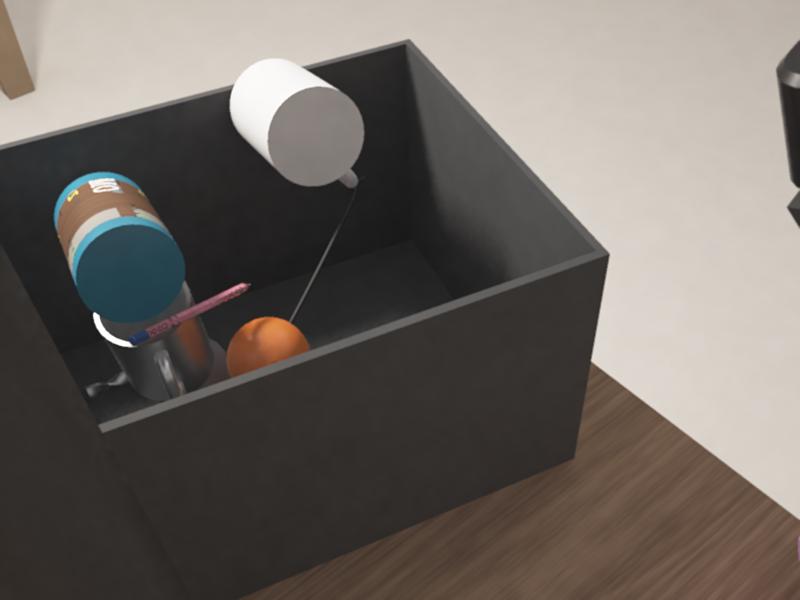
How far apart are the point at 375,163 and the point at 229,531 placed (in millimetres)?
375

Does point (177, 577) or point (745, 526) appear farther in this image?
point (745, 526)

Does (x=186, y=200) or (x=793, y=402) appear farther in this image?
(x=793, y=402)

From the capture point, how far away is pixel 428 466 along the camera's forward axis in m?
0.653

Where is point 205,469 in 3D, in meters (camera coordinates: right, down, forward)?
(-0.116, 0.101, 0.551)

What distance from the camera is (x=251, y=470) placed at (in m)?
0.570

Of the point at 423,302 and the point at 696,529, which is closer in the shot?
the point at 696,529

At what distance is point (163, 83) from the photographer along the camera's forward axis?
2.343 metres

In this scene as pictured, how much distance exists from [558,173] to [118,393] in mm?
1417

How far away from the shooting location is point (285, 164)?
66.4 centimetres

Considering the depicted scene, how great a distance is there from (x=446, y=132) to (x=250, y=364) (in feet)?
0.801

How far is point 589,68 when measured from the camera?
2.332m

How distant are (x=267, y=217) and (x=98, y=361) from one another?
0.197 m

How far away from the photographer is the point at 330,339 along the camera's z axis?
2.731 feet

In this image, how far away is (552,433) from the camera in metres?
0.697

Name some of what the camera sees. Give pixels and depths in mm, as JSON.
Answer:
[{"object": "pencil", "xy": [186, 315], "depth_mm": 645}, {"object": "mug", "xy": [298, 123], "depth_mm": 655}]

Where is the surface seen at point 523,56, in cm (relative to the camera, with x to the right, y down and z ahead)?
(31.8, -62.7, 238.3)

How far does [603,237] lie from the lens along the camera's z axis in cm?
187.9
